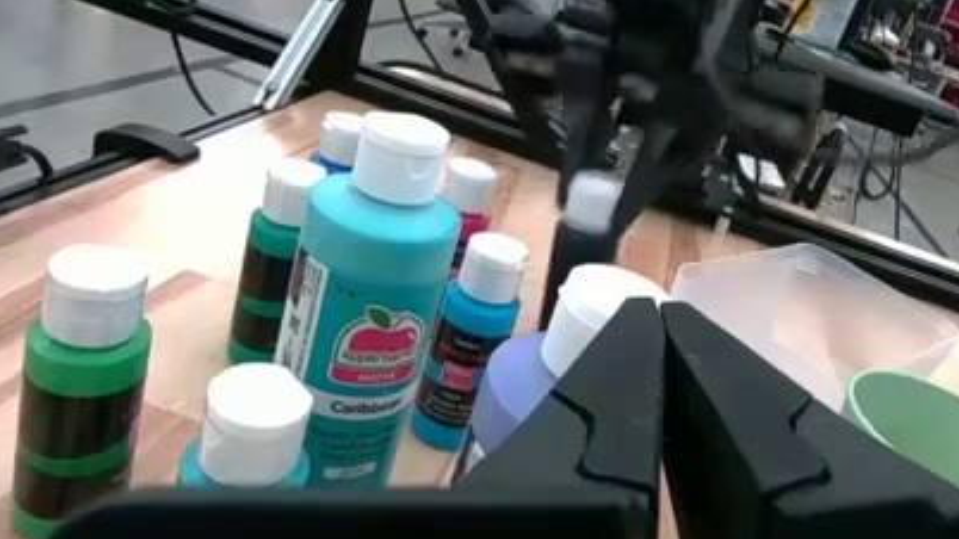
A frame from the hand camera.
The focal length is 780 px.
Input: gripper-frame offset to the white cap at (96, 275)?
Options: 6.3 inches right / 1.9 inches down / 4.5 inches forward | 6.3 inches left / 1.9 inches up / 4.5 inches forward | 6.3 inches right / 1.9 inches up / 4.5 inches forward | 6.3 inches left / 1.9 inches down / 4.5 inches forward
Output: 6.3 inches left / 1.9 inches down / 4.5 inches forward
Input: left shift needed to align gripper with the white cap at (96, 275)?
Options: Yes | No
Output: Yes
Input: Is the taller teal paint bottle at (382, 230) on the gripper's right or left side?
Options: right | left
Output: left
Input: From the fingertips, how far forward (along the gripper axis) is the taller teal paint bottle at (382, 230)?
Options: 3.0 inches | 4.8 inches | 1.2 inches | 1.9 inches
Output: 4.8 inches
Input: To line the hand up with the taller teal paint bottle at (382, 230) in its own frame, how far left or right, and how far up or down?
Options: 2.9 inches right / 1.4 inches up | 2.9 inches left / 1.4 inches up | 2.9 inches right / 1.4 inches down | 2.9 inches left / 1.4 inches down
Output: 2.9 inches left / 1.4 inches down
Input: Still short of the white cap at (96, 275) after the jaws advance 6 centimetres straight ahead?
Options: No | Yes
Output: Yes
